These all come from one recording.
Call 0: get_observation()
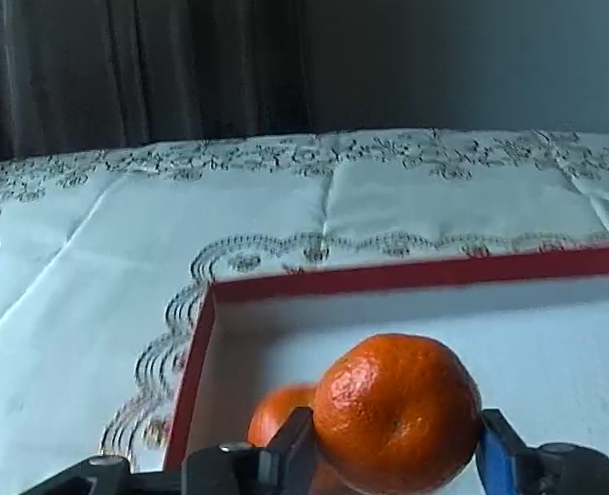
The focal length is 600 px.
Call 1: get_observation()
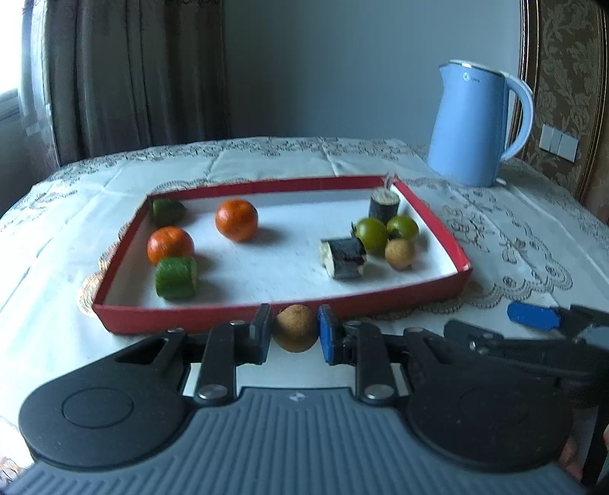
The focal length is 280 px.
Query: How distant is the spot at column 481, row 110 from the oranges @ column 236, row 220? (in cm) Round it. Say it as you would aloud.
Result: Forty-five centimetres.
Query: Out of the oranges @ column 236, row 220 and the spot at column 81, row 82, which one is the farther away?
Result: The spot at column 81, row 82.
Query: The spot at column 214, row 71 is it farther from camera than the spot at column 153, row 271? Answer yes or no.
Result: Yes.
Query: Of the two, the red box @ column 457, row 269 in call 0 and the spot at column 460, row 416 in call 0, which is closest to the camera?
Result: The spot at column 460, row 416 in call 0.
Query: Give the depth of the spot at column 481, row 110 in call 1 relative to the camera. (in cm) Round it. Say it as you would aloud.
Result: Thirty-eight centimetres.
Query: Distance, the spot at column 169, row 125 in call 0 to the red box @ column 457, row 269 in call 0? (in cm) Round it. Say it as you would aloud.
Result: Seventy-seven centimetres.
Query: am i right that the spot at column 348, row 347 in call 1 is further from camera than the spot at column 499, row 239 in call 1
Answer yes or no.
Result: No.
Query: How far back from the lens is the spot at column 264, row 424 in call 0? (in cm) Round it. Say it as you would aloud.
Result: Twenty-one centimetres.
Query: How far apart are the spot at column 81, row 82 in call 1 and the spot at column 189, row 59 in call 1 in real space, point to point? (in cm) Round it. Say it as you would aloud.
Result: Fifty-five centimetres.
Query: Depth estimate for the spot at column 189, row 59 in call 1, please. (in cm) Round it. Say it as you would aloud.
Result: Ninety-four centimetres.
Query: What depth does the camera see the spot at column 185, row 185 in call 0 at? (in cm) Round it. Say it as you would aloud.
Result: Fifty-one centimetres.
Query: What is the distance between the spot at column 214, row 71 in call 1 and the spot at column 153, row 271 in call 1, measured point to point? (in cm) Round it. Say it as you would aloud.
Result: One hundred nineteen centimetres.
